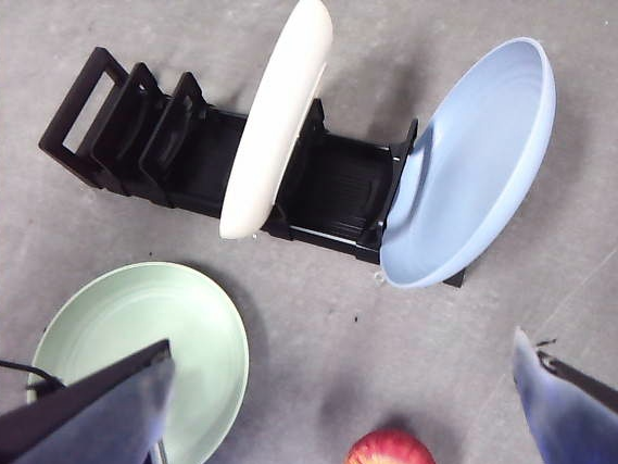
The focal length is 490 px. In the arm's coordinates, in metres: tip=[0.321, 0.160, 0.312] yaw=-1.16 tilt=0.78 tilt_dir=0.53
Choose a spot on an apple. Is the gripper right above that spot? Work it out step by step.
Apple: at (391, 462)
Where the gripper would land: (382, 426)
Error right in the image: about 0.006 m
Error up in the image: about -0.023 m
Image right, in the arm's axes = (cos(yaw), sin(yaw)) = (cos(-1.16), sin(-1.16)) = (0.399, -0.917)
Image up, in the arm's axes = (-sin(yaw), cos(yaw)) = (0.917, 0.399)
Move = error right * image right + error up * image up = 0.006 * (0.399, -0.917) + (-0.023) * (0.917, 0.399) = (-0.019, -0.015) m
Goal = tip + move = (0.321, 0.160) + (-0.019, -0.015) = (0.302, 0.145) m
Distance to move = sqrt((-0.019)^2 + (-0.015)^2) = 0.024 m
Lined up (within 0.02 m)? 0.024 >= 0.02, so no
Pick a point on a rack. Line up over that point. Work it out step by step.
Rack: at (156, 142)
Where the gripper would land: (382, 426)
Error right in the image: about -0.200 m
Error up in the image: about 0.242 m
Image right, in the arm's axes = (cos(yaw), sin(yaw)) = (cos(-1.16), sin(-1.16)) = (0.399, -0.917)
Image up, in the arm's axes = (-sin(yaw), cos(yaw)) = (0.917, 0.399)
Move = error right * image right + error up * image up = -0.200 * (0.399, -0.917) + 0.242 * (0.917, 0.399) = (0.142, 0.280) m
Goal = tip + move = (0.321, 0.160) + (0.142, 0.280) = (0.463, 0.440) m
Distance to move = sqrt(0.142^2 + 0.280^2) = 0.314 m
Already lined up (within 0.02 m)? 0.314 >= 0.02, so no
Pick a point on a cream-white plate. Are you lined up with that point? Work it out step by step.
Cream-white plate: at (277, 114)
Where the gripper would land: (382, 426)
Error right in the image: about -0.057 m
Error up in the image: about 0.171 m
Image right, in the arm's axes = (cos(yaw), sin(yaw)) = (cos(-1.16), sin(-1.16)) = (0.399, -0.917)
Image up, in the arm's axes = (-sin(yaw), cos(yaw)) = (0.917, 0.399)
Move = error right * image right + error up * image up = -0.057 * (0.399, -0.917) + 0.171 * (0.917, 0.399) = (0.134, 0.120) m
Goal = tip + move = (0.321, 0.160) + (0.134, 0.120) = (0.455, 0.280) m
Distance to move = sqrt(0.134^2 + 0.120^2) = 0.180 m
Lined up (within 0.02 m)? 0.180 >= 0.02, so no
